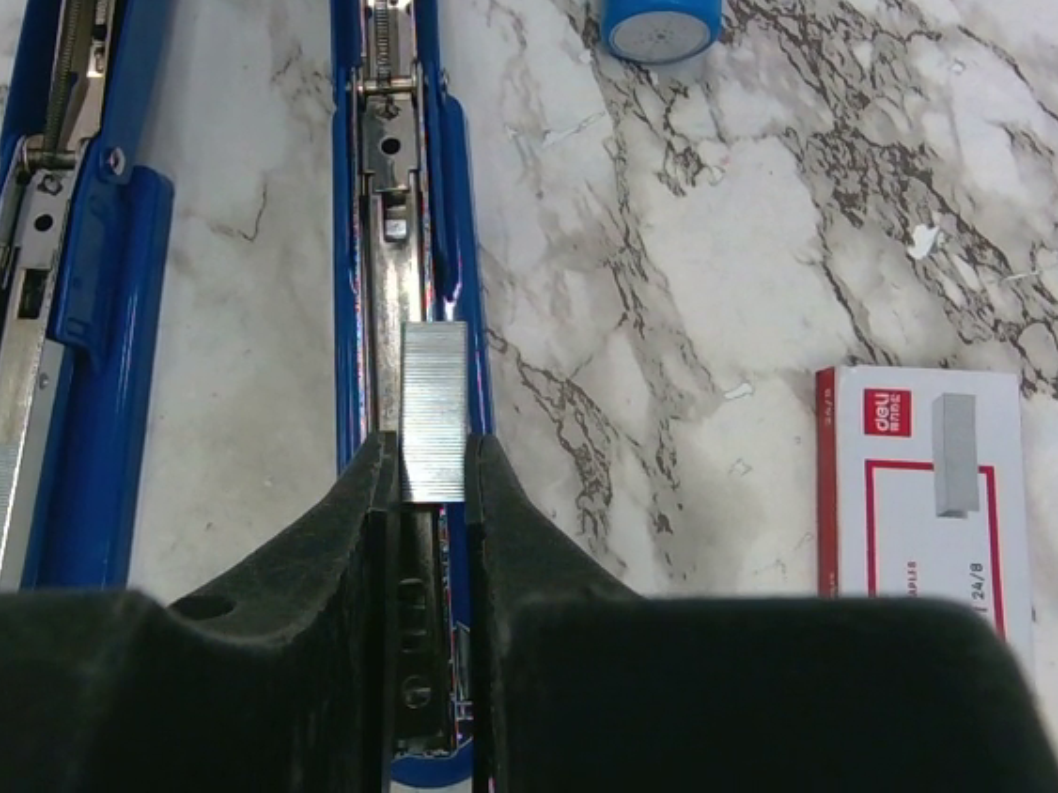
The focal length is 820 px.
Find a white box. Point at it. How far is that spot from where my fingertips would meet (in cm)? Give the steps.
Where the fingertips would meet: pixel (442, 450), depth ≈ 14.9 cm
White box: pixel (921, 459), depth ≈ 17.0 cm
Forward = object depth − fingertip depth = 17.0 − 14.9 = 2.1 cm
Right of the fingertips ≈ 10.0 cm
Down from the fingertips ≈ 0.5 cm
Total distance = √(forward² + right² + down²) = √(2.1² + 10.0² + 0.5²) = 10.2 cm
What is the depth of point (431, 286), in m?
0.167
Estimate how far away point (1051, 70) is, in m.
0.197
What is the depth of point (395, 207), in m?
0.169
